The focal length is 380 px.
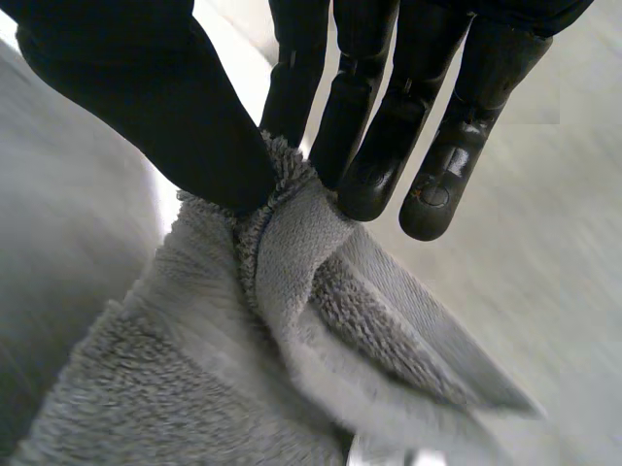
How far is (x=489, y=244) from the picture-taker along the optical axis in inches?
23.10

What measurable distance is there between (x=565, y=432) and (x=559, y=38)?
1.889 feet

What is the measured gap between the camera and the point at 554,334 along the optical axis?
0.522 meters

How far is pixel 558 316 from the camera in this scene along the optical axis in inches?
20.62

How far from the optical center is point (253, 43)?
2.751 feet

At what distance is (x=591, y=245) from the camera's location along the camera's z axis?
0.520 metres

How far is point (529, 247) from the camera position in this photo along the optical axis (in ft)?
1.833

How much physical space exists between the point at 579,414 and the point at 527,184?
1.047 feet

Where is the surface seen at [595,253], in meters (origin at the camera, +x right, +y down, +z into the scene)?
(0.392, 0.033, 0.516)

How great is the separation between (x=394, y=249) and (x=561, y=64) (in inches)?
15.11

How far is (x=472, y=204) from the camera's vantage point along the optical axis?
24.04 inches

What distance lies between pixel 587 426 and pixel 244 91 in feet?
2.287

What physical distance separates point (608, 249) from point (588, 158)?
132 millimetres

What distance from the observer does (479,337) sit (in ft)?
1.864

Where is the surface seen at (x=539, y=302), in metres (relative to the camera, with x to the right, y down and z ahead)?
(0.329, 0.103, 0.538)

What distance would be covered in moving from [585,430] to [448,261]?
0.902ft

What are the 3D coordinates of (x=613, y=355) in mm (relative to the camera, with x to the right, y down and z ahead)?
(392, 162, 486)

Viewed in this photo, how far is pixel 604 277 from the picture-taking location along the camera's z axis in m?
0.506
